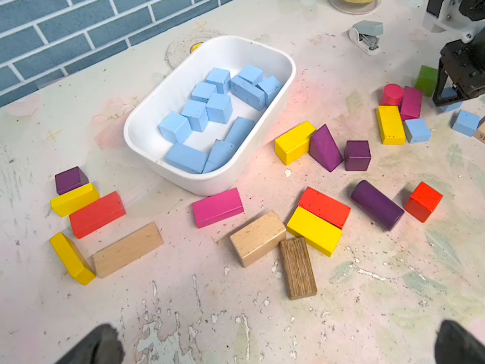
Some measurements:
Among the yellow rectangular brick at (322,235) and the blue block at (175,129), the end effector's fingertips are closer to the yellow rectangular brick.
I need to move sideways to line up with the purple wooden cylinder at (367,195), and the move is 110mm right.
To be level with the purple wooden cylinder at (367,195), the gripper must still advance 254mm.
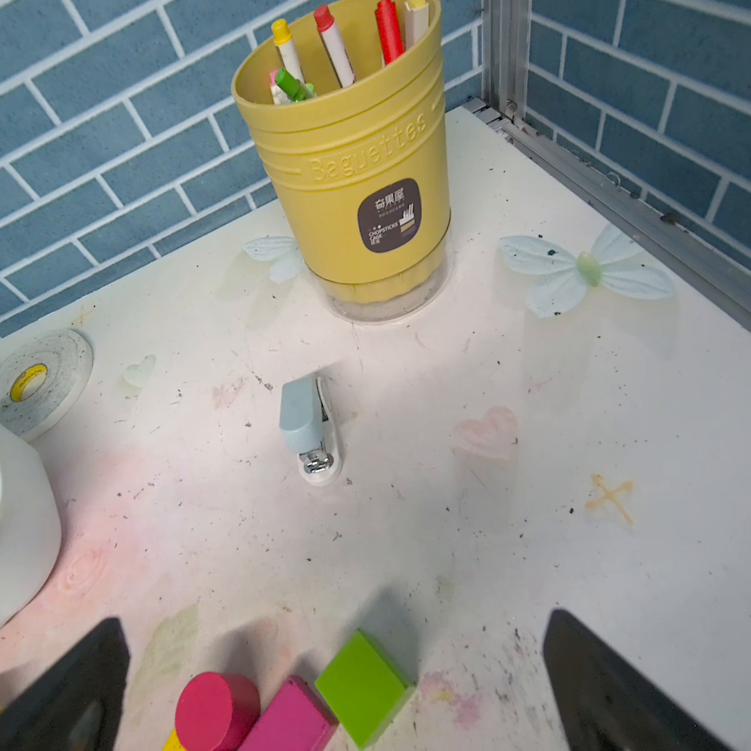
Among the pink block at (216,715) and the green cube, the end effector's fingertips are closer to the green cube.
